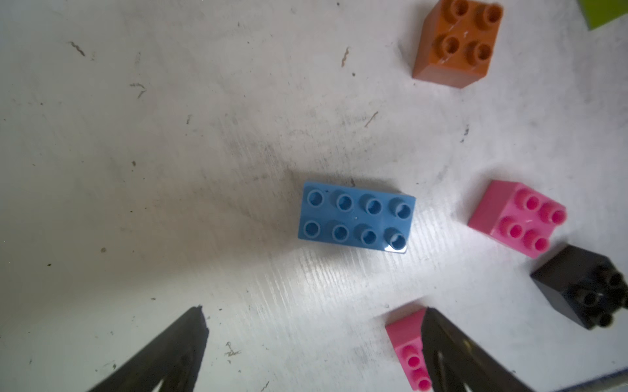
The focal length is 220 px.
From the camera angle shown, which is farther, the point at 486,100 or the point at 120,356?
the point at 120,356

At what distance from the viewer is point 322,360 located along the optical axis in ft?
0.52

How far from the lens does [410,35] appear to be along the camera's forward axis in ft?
0.42

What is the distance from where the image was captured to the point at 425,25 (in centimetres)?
12.4

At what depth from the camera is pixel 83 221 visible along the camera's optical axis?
0.15m

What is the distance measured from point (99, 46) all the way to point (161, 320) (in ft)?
0.56

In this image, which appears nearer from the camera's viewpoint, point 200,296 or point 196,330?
point 196,330

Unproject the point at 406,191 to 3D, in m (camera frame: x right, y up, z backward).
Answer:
(0.061, 0.002, -0.141)

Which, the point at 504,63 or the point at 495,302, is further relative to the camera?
the point at 495,302

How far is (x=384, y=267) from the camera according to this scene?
147 millimetres

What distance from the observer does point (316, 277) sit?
0.489ft

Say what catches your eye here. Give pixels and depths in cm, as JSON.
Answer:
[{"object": "long blue brick", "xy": [357, 217], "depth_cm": 12.4}, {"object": "table", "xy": [170, 136], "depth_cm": 13.8}]

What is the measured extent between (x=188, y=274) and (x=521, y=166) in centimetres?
22.7

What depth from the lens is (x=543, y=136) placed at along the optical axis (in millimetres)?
134

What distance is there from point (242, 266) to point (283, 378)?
0.278 feet

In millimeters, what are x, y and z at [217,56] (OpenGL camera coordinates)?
(-57, 79, -131)

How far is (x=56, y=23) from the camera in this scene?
130 mm

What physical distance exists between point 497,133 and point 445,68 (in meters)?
0.06
